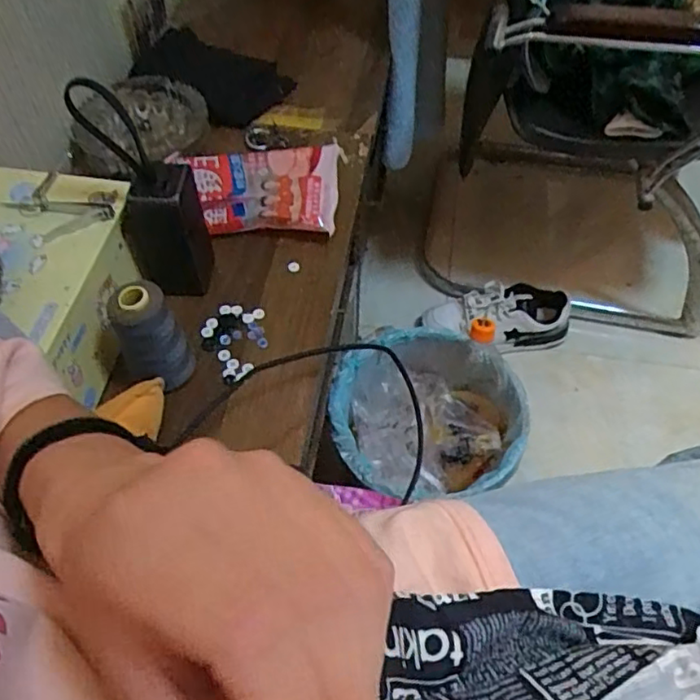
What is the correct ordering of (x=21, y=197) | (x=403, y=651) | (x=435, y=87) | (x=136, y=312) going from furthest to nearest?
(x=435, y=87) > (x=21, y=197) > (x=136, y=312) > (x=403, y=651)

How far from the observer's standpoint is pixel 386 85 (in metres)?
0.88

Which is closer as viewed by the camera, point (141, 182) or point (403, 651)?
point (403, 651)

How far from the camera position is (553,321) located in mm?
1104

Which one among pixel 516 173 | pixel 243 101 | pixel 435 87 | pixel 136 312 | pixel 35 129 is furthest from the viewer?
pixel 516 173

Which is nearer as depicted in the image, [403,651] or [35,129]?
[403,651]

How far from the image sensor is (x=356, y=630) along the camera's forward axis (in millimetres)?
146

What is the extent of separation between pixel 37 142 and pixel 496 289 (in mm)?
775

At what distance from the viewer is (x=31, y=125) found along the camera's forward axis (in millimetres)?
617

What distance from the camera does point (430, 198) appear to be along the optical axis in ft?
4.32

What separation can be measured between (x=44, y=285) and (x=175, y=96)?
33.1cm

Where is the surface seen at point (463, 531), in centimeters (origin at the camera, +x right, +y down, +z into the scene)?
(7.1, 11.3, 38.2)

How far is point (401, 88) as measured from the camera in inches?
33.85

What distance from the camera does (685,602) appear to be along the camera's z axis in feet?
1.23

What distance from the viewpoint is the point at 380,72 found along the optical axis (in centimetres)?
86.1

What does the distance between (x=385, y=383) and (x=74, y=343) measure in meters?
0.42

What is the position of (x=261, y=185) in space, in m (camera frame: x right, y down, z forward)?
(-0.092, -0.171, 0.637)

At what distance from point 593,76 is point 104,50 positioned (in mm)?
645

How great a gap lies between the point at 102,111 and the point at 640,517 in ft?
2.21

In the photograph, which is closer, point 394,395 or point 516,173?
point 394,395

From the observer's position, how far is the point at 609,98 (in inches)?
34.53

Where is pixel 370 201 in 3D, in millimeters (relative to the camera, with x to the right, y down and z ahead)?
(37, -263, 1081)

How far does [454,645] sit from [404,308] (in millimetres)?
914
